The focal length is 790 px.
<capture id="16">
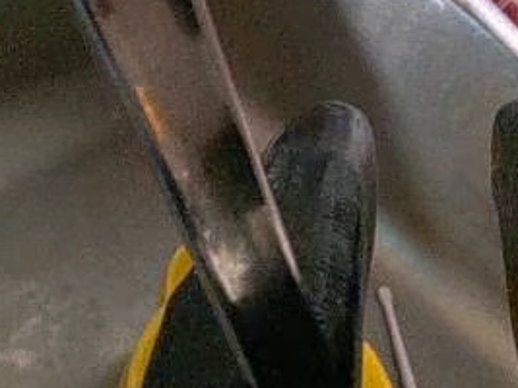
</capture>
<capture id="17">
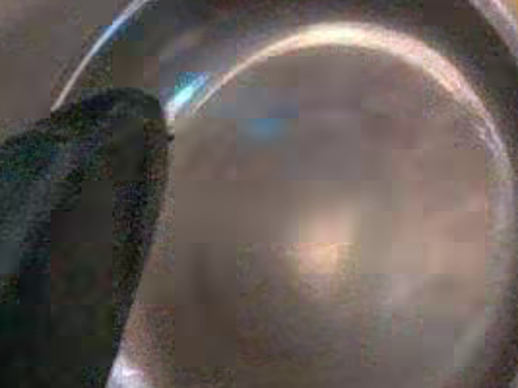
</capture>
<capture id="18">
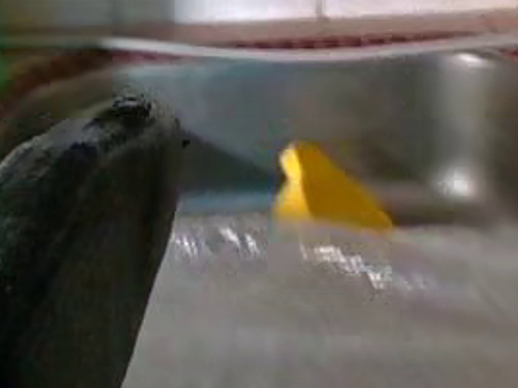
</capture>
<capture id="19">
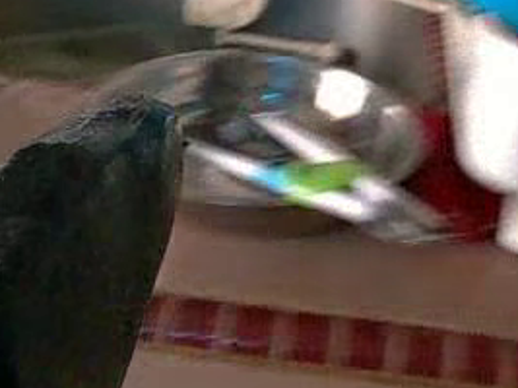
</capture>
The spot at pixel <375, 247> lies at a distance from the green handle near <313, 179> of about 3.8 centimetres.
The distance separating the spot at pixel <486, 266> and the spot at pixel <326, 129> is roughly 8.7 centimetres.
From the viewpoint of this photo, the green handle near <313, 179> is 27.8 centimetres away.
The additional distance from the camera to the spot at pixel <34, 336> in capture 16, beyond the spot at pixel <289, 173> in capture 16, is 24.3 centimetres.
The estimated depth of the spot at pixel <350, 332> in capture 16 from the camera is 6.6 centimetres.
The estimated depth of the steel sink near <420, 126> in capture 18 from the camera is 64.5 centimetres.
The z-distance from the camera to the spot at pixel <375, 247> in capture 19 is 29.3 centimetres.
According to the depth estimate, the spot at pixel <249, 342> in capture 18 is 28.3 centimetres from the camera.
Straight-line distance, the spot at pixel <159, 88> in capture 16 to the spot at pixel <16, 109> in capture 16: 32.1 centimetres.
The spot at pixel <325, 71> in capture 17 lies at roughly 21.7 centimetres from the camera.
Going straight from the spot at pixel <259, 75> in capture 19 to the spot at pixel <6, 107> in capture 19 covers 11.7 centimetres.
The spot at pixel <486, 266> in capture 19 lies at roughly 28.5 centimetres from the camera.
